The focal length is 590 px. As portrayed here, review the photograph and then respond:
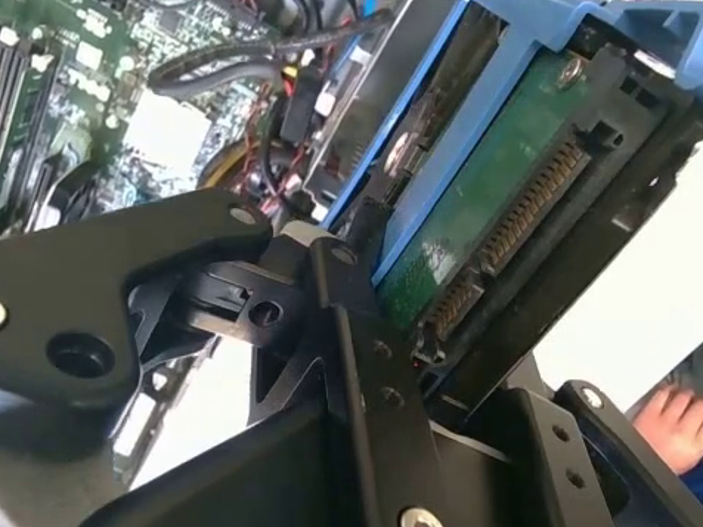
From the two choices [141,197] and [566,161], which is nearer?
[566,161]

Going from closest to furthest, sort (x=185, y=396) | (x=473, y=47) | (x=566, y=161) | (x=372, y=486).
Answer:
1. (x=372, y=486)
2. (x=566, y=161)
3. (x=473, y=47)
4. (x=185, y=396)

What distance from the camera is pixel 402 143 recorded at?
16.4 centimetres

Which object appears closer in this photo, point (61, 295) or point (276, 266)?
point (61, 295)

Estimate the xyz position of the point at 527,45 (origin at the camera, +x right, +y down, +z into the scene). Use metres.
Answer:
(0.034, -0.042, 0.109)

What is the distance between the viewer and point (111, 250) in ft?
0.284

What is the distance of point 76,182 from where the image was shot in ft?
1.190

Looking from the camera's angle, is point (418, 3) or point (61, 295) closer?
point (61, 295)

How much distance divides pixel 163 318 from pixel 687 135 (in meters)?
0.089

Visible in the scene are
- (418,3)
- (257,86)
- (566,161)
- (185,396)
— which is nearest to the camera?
(566,161)

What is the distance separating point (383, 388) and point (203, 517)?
1.18 inches

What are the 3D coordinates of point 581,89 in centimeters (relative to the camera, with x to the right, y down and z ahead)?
(3.7, -2.8, 9.3)

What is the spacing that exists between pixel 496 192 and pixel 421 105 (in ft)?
0.224

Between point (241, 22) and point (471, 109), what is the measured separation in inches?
10.54

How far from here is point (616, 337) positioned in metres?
0.472

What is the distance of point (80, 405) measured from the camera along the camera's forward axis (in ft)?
0.211

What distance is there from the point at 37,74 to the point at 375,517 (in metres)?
0.381

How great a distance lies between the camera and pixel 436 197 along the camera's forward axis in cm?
12.3

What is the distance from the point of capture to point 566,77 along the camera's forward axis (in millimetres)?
98

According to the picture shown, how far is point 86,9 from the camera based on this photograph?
0.356 meters

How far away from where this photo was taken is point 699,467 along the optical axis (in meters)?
0.744

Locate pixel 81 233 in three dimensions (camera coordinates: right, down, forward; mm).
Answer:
(-39, -4, 87)

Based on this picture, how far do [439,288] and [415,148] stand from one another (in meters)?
0.058
